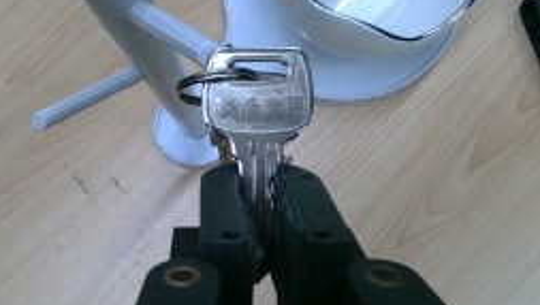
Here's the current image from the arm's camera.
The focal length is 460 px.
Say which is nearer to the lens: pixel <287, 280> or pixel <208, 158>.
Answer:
Pixel <287, 280>
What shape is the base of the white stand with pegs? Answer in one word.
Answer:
Round
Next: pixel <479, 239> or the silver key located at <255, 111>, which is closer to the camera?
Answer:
The silver key located at <255, 111>
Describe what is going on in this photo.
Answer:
A black gripper is holding a silver key by its blade, with the head of the key pointing away from the gripper. Behind it, a white stand with pegs and some white dishware with a dark rim stand on a light wooden surface.
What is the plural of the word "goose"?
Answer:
Geese
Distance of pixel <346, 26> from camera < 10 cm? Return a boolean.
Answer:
False
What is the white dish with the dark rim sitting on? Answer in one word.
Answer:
Saucer
